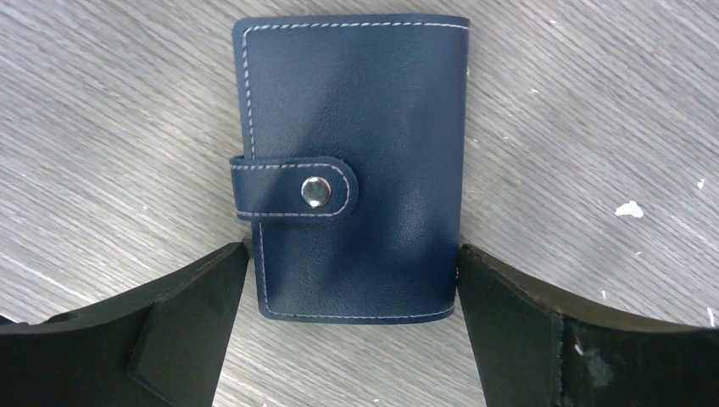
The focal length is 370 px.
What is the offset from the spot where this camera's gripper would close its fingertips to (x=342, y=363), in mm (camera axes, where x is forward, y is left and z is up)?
(16, 3, -52)

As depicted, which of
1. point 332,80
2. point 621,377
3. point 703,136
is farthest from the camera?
point 703,136

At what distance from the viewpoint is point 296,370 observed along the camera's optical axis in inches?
6.58

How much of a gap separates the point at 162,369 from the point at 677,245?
18.9 centimetres

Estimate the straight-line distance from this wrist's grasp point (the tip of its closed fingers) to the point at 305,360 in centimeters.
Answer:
5.7

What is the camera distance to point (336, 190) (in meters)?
0.119

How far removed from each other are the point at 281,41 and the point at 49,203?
0.119 meters

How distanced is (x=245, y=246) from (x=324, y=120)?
0.215 feet

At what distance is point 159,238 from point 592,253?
0.585 feet

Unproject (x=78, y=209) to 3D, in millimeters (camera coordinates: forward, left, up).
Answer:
(148, 113, 0)

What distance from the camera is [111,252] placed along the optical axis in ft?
0.502

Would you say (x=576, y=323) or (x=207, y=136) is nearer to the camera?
(x=576, y=323)

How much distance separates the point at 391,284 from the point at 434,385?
71 millimetres

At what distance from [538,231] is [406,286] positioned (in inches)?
2.41

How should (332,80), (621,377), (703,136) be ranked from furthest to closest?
1. (703,136)
2. (332,80)
3. (621,377)

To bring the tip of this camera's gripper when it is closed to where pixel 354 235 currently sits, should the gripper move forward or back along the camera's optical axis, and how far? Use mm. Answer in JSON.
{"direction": "back", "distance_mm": 24}

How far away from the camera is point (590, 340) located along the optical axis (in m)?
0.063

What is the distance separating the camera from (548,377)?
0.254 ft

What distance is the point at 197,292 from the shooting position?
0.104 m

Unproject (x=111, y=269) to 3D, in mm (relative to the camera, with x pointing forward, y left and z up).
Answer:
(155, 104, -26)

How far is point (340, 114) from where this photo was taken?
0.115 meters

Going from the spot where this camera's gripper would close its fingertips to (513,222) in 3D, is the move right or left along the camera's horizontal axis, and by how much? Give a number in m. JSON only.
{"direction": "right", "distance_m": 0.067}

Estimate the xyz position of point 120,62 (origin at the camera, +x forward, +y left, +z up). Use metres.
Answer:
(0.133, 0.086, 0.053)

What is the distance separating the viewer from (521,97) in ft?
0.439

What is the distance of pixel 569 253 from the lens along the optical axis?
15.0 centimetres

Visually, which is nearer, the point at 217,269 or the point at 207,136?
the point at 217,269

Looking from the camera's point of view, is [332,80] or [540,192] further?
[540,192]
